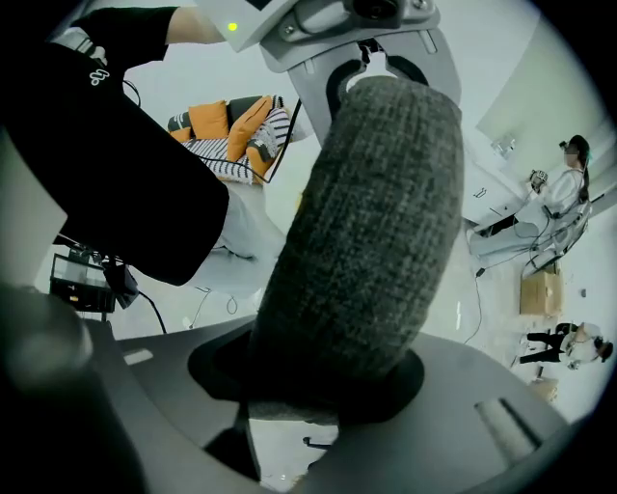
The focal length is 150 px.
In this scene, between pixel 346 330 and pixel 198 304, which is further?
pixel 198 304

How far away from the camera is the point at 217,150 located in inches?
42.83

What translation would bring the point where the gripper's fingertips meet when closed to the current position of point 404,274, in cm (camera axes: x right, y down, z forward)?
(4.9, -4.0, -5.1)

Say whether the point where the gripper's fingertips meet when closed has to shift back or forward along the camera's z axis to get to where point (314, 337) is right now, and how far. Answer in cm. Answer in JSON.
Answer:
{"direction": "back", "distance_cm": 4.4}

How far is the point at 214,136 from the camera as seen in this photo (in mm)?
1162

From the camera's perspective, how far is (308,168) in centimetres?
104.4

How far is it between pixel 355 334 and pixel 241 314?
50.10 inches

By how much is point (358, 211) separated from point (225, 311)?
1.371 m

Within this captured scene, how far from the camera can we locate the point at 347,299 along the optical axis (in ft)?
0.199

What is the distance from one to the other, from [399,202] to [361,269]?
3.4cm

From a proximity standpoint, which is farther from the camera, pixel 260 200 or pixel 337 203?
pixel 260 200

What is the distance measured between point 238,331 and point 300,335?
0.046 metres

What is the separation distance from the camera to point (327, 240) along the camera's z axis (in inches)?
2.50

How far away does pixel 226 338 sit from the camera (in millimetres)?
72

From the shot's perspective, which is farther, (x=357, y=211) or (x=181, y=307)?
(x=181, y=307)

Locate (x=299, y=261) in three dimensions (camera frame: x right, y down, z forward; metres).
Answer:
(-0.003, 0.008, 0.066)

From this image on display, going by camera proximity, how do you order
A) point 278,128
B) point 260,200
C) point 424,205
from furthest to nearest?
1. point 260,200
2. point 278,128
3. point 424,205

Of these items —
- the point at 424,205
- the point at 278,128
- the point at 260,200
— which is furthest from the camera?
the point at 260,200

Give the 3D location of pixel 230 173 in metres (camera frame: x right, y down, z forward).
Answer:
(-0.657, -0.619, 1.099)

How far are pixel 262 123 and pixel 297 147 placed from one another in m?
0.342

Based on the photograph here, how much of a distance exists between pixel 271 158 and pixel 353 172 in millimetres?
1176

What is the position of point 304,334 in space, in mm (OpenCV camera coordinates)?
(-1, 44, 64)

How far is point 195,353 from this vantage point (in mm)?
52

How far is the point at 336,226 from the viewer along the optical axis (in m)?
0.063

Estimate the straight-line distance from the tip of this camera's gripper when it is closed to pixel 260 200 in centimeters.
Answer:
124.6

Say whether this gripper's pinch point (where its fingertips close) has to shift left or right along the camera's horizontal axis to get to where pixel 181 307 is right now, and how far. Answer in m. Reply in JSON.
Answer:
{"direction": "left", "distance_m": 1.186}

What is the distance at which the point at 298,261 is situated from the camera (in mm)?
66
